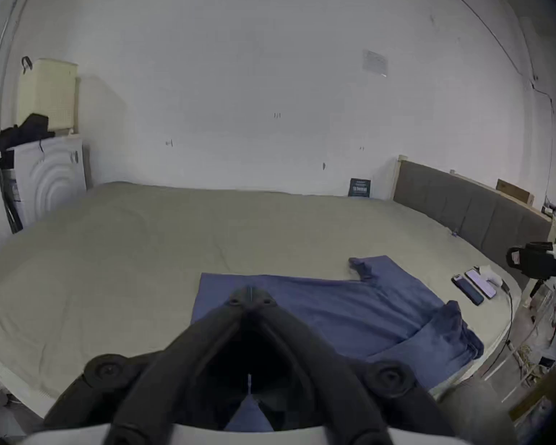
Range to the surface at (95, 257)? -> 41.2 centimetres.
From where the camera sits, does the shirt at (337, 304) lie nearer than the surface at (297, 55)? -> Yes.
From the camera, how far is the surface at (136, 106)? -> 88.8 centimetres.
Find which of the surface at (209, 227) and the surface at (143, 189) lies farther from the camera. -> The surface at (143, 189).
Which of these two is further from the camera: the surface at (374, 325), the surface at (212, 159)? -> The surface at (212, 159).
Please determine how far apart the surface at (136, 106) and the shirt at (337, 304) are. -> 138.6 centimetres.
